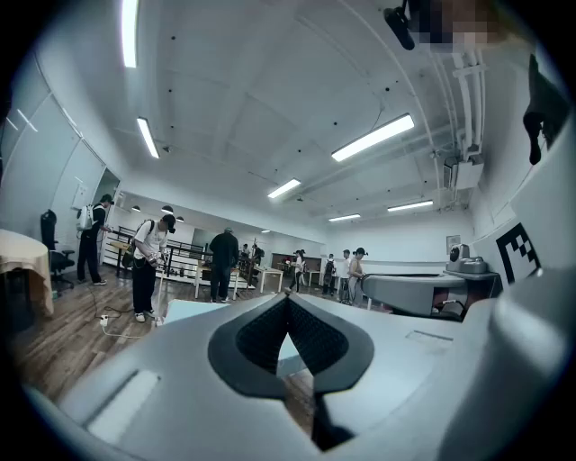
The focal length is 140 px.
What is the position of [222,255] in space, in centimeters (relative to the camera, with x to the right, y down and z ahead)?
(-139.1, 57.8, 274.7)

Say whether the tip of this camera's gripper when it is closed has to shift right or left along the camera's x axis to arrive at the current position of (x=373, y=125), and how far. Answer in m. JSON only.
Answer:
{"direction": "right", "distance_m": 1.562}

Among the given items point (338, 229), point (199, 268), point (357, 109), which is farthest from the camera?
point (338, 229)

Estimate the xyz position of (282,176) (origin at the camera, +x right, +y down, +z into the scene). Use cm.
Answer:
(-15.5, -158.7, 401.4)

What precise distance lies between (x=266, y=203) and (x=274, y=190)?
5.687ft

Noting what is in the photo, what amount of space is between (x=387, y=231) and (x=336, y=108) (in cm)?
468.5

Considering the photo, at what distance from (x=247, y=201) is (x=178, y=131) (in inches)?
114.85

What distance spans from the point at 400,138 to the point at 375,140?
122.4cm

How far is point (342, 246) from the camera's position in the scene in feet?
19.49

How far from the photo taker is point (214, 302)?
8.449 ft

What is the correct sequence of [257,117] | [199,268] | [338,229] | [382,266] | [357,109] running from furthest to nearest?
1. [338,229]
2. [382,266]
3. [199,268]
4. [257,117]
5. [357,109]

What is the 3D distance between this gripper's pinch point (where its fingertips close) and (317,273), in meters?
6.92

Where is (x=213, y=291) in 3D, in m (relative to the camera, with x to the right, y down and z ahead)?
(-1.597, 1.369, 2.598)

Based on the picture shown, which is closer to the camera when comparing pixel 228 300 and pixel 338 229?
pixel 228 300

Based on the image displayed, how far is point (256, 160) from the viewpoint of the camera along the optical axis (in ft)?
11.40

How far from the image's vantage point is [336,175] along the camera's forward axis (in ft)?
11.19

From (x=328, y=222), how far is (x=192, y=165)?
6190mm

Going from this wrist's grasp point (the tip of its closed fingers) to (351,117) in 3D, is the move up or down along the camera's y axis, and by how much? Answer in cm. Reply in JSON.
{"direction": "up", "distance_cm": 203.0}

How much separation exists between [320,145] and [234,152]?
221.0 centimetres

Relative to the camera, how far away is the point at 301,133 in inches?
97.28

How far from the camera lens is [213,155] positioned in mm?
3286

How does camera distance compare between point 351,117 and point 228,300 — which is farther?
point 228,300

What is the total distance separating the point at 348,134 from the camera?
2228 mm

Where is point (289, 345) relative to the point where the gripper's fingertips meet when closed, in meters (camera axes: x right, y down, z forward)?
(0.005, 0.645, 0.555)

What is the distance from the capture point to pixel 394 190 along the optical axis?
10.765 ft

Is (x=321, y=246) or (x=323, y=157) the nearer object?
(x=323, y=157)

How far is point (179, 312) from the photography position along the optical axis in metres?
0.71
